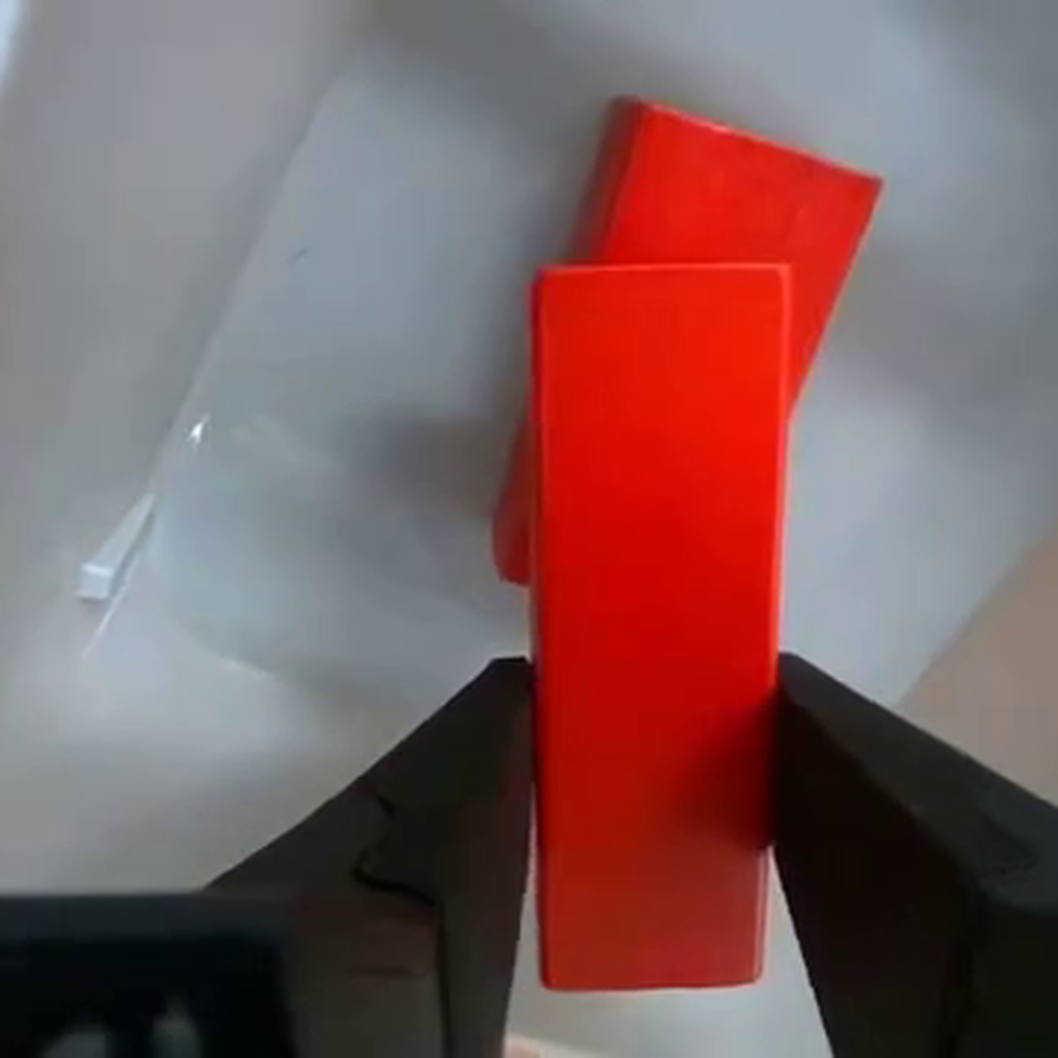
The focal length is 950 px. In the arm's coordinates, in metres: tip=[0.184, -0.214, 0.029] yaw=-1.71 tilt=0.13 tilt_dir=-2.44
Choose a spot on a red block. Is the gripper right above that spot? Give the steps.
Red block: at (665, 589)
Spot straight below the gripper: (652, 692)
Error right in the image ≈ -0.002 m
Error up in the image ≈ 0.019 m
Image right, in the arm's axes = (cos(yaw), sin(yaw)) = (cos(-1.71), sin(-1.71)) = (-0.139, -0.990)
Image up, in the arm's axes = (-sin(yaw), cos(yaw)) = (0.990, -0.139)
Move = error right * image right + error up * image up = -0.002 * (-0.139, -0.990) + 0.019 * (0.990, -0.139) = (0.019, -0.001) m
Target = tip + move = (0.184, -0.214) + (0.019, -0.001) = (0.203, -0.215) m
Distance to move = sqrt(0.019^2 + (-0.001)^2) = 0.019 m
Lined up (within 0.02 m)? 0.019 < 0.02, so yes
